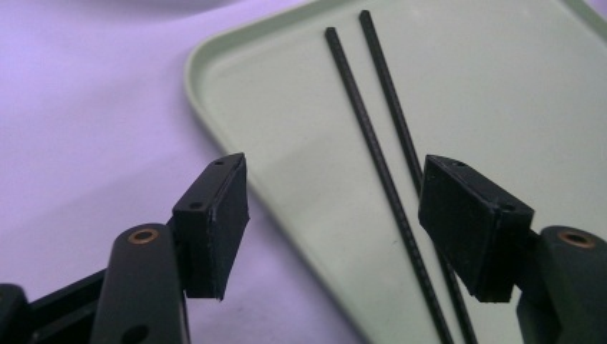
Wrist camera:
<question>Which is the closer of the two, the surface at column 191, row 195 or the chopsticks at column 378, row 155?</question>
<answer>surface at column 191, row 195</answer>
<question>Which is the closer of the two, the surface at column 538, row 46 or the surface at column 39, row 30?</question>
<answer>surface at column 39, row 30</answer>
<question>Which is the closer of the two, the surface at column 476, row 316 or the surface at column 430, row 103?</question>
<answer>surface at column 476, row 316</answer>
